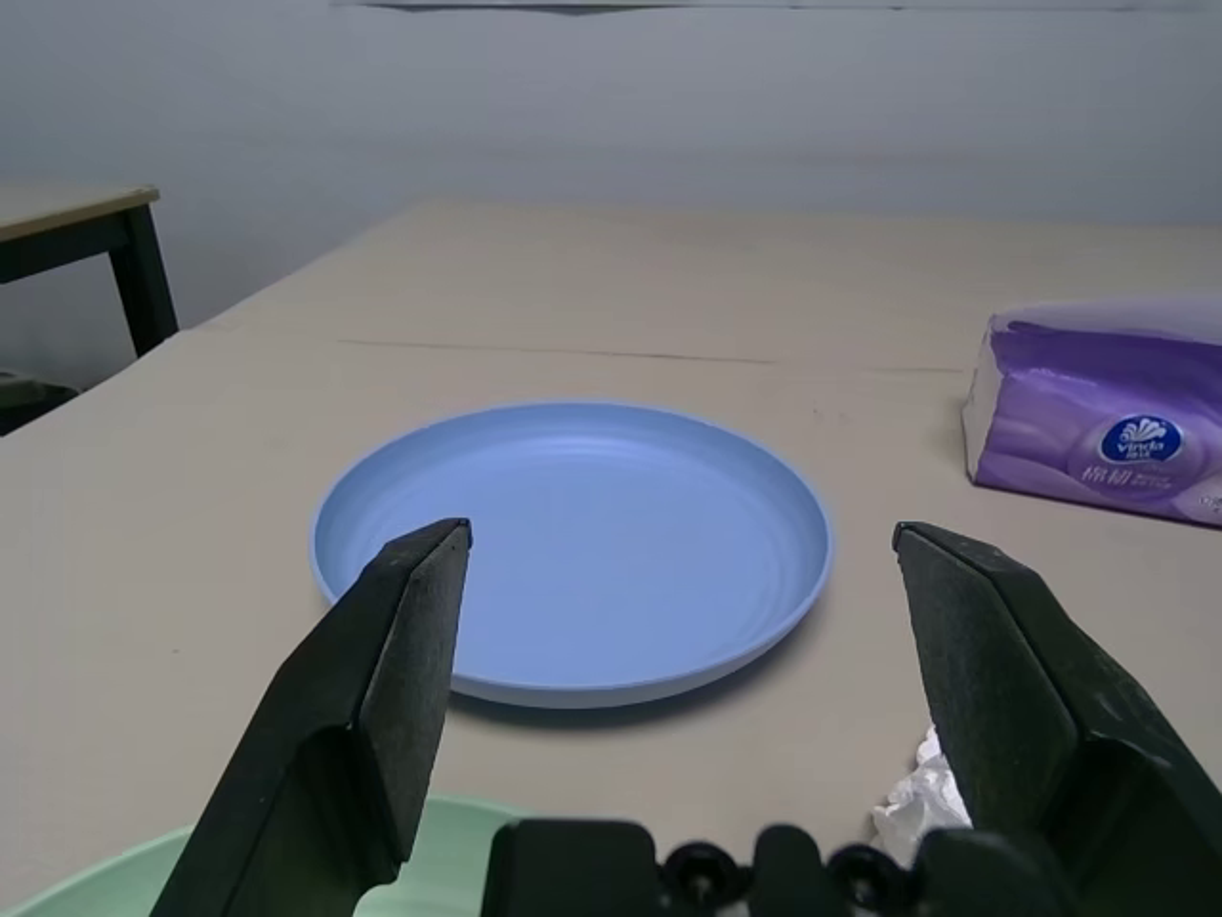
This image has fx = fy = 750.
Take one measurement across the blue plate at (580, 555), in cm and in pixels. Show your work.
Physical span ≈ 17.4 cm
Edges: (312, 555), (831, 555)
Span in the image = 831 - 312 = 519 px
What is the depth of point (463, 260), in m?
0.726
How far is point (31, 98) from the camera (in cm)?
136.1
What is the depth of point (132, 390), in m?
0.432
